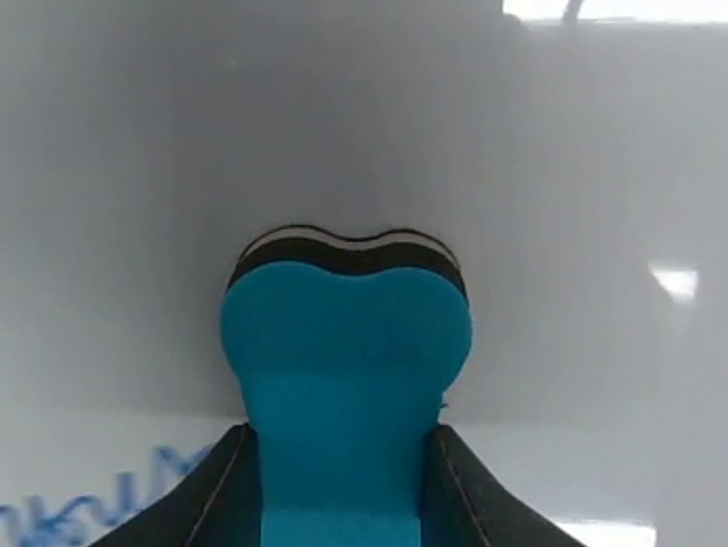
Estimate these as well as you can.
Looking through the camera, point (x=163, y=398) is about 16 cm away.
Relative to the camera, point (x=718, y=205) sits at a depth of 14 cm.
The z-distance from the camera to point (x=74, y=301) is 15 cm.
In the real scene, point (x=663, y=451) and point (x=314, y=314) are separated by 8 cm, point to point.
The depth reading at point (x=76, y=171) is 14 cm.
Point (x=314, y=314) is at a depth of 13 cm.
